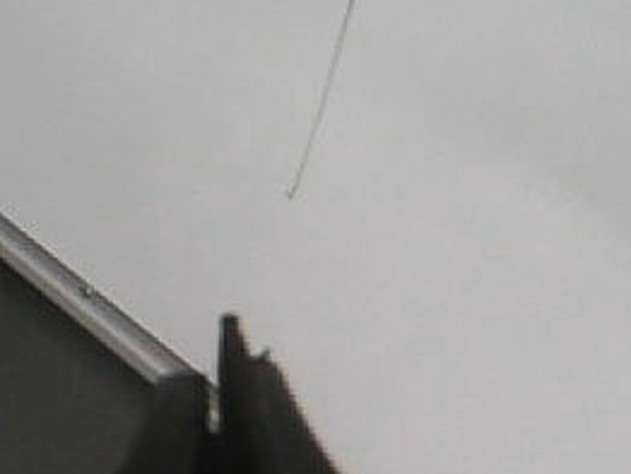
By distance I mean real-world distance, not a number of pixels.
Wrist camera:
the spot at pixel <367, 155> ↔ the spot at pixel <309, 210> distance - 32 millimeters
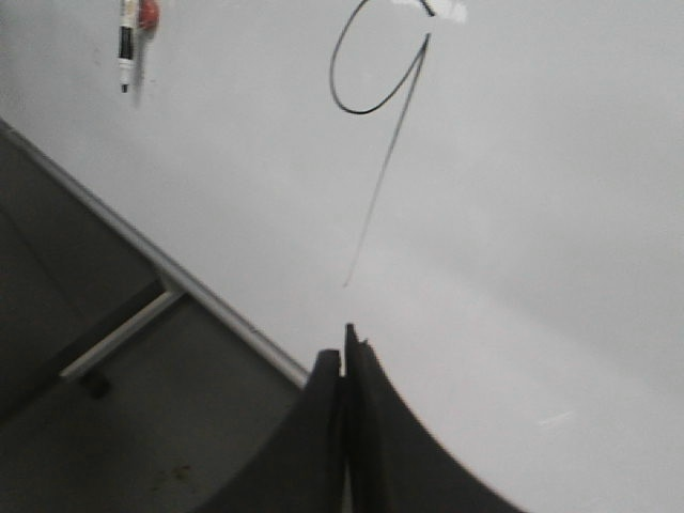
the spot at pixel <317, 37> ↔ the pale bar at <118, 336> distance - 1048 millimeters
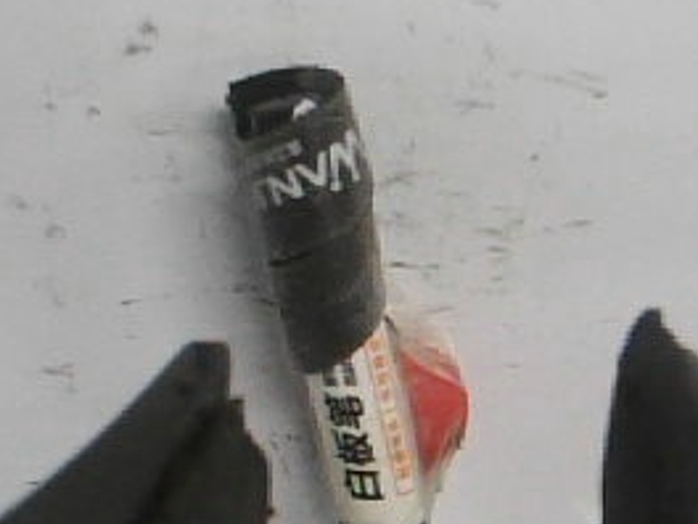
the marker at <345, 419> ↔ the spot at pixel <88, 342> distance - 55 millimeters
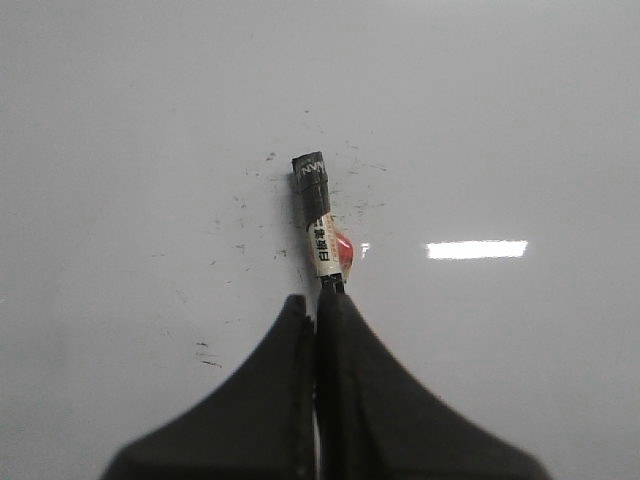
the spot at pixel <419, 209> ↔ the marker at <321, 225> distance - 85 millimeters
